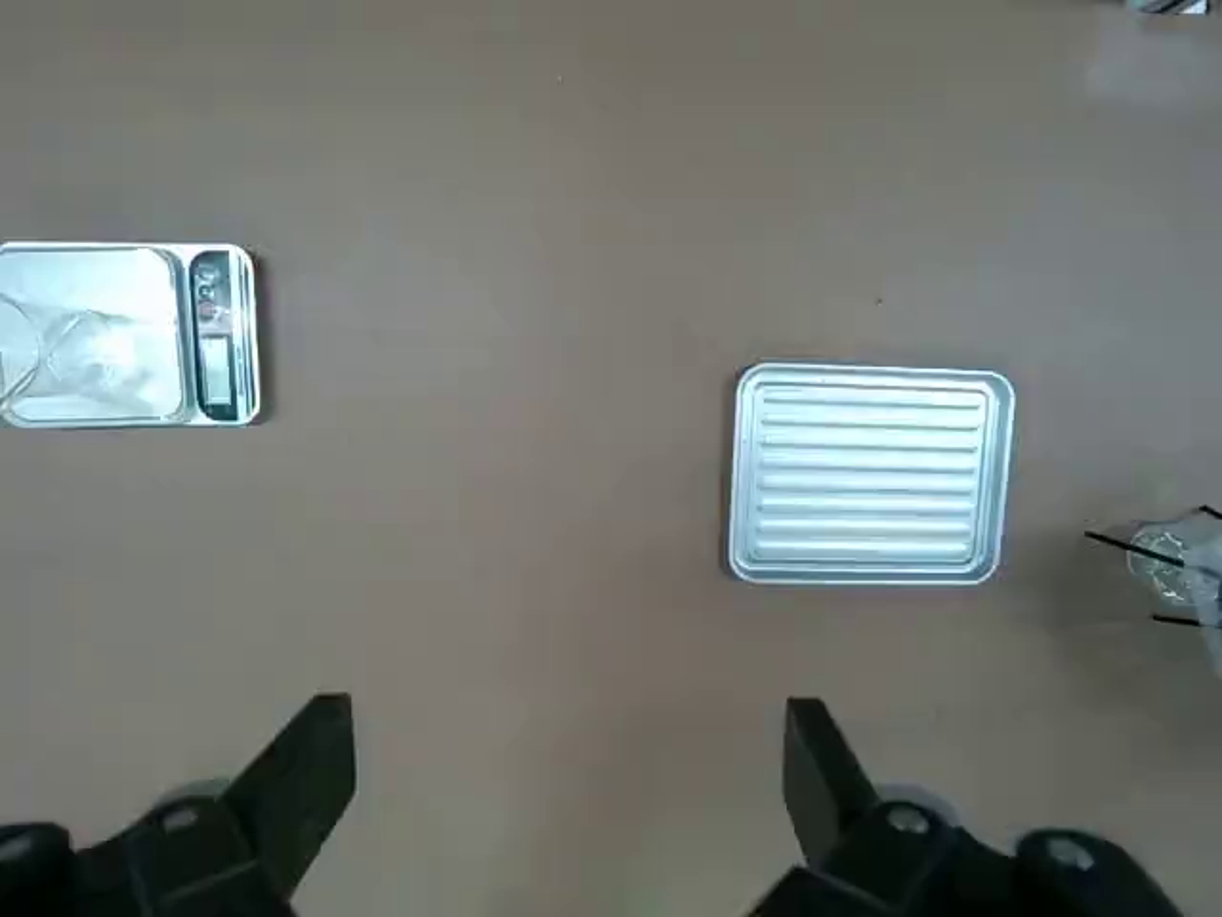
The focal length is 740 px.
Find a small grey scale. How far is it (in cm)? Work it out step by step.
Pixel: (121, 333)
Opposite edges: (129, 243), (129, 425)
Size in pixels = 425 − 243 = 182 px
Physical size ≈ 14.8 cm
Distance = focal length × physical size / size in pixels = 740 × 14.8 / 182 = 60.2 cm
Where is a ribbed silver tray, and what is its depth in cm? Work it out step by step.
Pixel: (871, 469)
Opposite edges: (733, 471), (1007, 482)
Size in pixels = √((1007 − 733)² + (482 − 471)²) = 274 px
Physical size ≈ 25.9 cm
Distance = focal length × physical size / size in pixels = 740 × 25.9 / 274 = 69.9 cm
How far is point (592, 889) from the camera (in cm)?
71.5
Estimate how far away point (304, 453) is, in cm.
64.4
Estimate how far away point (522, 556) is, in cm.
66.9
